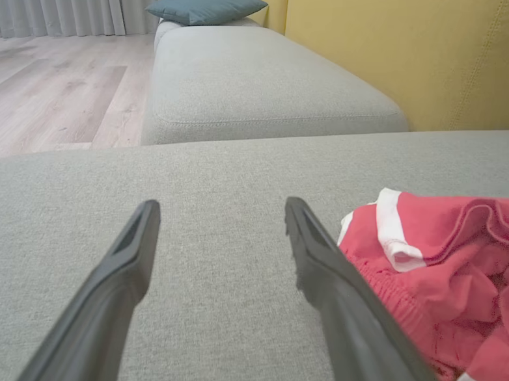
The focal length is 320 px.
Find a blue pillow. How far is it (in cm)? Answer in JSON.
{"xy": [210, 6], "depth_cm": 154.9}
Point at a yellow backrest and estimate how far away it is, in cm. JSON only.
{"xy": [468, 18], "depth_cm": 56.2}
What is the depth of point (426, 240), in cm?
18.4
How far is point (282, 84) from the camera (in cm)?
70.2
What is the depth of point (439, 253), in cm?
17.0
